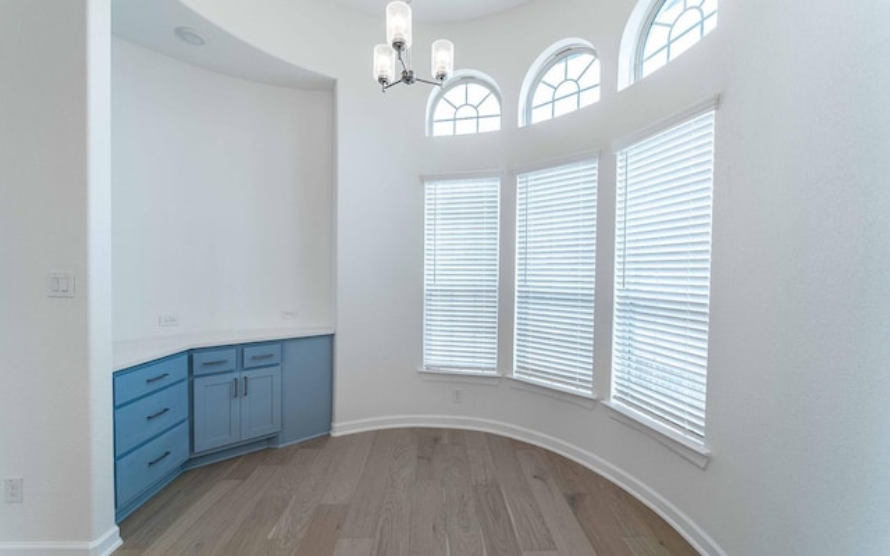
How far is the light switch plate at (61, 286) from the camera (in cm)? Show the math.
Endpoints: (48, 284), (74, 284)
Physical size ≈ 12.7 cm
Size in the image = 74 - 48 = 26 px
Focal length ≈ 380 px
Distance from the camera = focal length · physical size / size in the image = 380 · 12.7 / 26 = 185.6 cm
